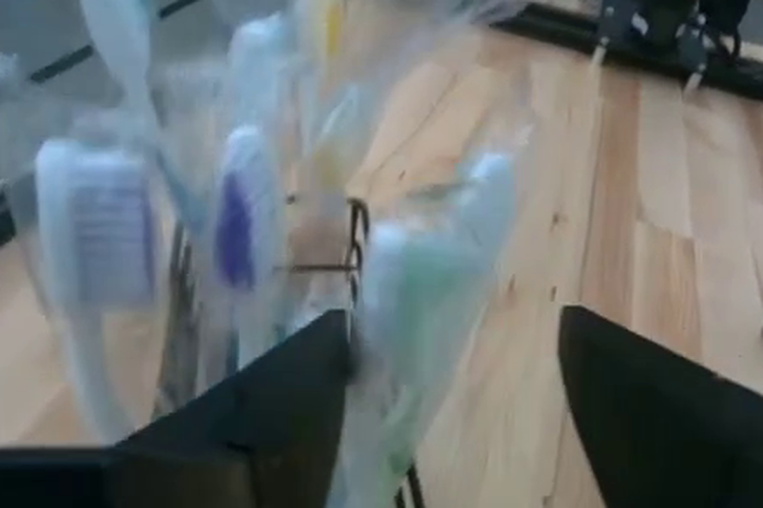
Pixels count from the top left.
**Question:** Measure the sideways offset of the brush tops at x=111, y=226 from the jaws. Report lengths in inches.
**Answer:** left by 2.5 inches

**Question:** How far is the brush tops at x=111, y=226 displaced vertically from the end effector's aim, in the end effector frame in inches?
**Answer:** up by 0.9 inches

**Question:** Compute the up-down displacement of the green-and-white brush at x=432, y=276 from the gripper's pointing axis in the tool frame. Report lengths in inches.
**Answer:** up by 0.6 inches

